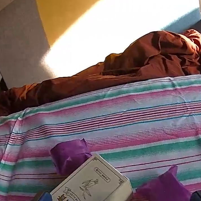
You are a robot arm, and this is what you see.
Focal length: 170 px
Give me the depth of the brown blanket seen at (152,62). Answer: 42.5 cm
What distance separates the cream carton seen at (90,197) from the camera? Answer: 14.2 cm
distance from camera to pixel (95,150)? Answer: 24.5 cm
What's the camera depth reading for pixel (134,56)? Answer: 45.0 cm
